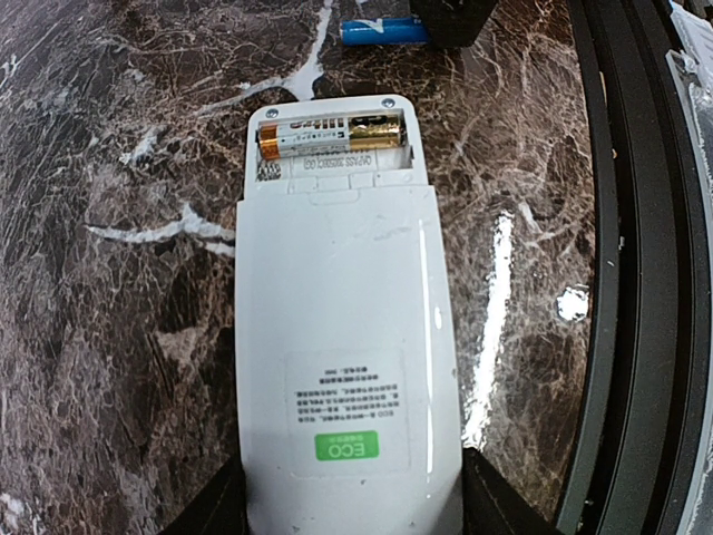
Prompt: which of the spot at pixel [421, 48] and the gold battery at pixel [330, 137] does the camera see from farther away
Response: The spot at pixel [421, 48] is further.

Prompt: How far does the camera sit from the spot at pixel [81, 502], in cm? A rough figure will do.
Response: 10 cm from the camera.

Prompt: Distance from the remote at pixel [340, 336] to the gold battery at pixel [330, 137], in cm? A rough figure will do.
Response: It comes to 6 cm.

Prompt: Give the depth of the spot at pixel [390, 438] relative to the camera. (Unit: cm) A rough figure will do.
Response: The camera is 8 cm from the spot at pixel [390, 438].

